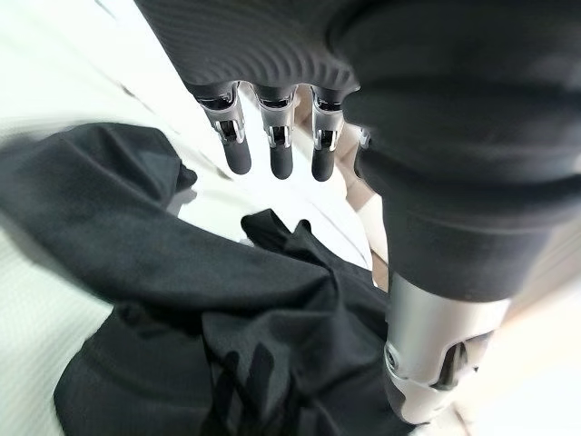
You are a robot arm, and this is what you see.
distance camera to the spot at pixel x=182, y=351: 16.4 cm
distance camera to the spot at pixel x=312, y=290: 23.5 cm
distance camera to the spot at pixel x=386, y=119: 6.1 cm
distance camera to the spot at pixel x=384, y=130: 6.2 cm
distance camera to the spot at pixel x=399, y=311: 10.3 cm
distance camera to the spot at pixel x=238, y=313: 19.5 cm
the spot at pixel x=352, y=391 z distance from camera: 19.7 cm
